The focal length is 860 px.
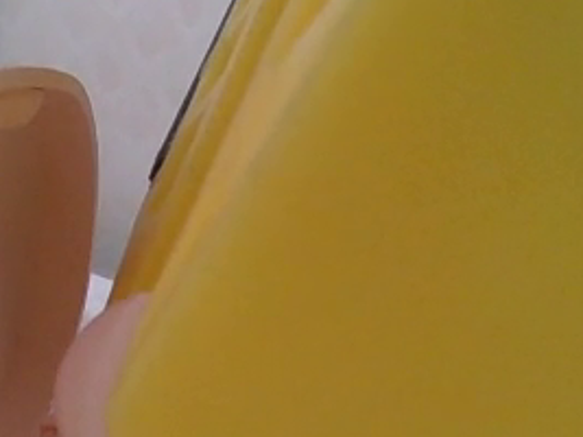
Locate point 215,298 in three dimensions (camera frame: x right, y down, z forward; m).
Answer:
(-0.003, 0.004, 0.039)

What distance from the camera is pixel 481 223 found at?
0.112ft

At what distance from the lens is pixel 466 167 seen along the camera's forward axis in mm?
34

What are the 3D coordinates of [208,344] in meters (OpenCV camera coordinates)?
(-0.004, 0.006, 0.039)

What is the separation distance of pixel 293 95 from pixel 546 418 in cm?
1.7

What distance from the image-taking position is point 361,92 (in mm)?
34

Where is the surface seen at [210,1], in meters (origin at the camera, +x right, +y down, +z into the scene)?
(-0.066, -0.170, 0.695)

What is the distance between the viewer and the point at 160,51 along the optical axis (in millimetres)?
724

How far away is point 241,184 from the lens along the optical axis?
38 mm

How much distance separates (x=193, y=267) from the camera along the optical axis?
0.039 m

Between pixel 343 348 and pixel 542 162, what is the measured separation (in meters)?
0.011

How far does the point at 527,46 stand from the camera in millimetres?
32

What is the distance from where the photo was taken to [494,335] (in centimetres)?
3.6

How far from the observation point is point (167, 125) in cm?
74.7
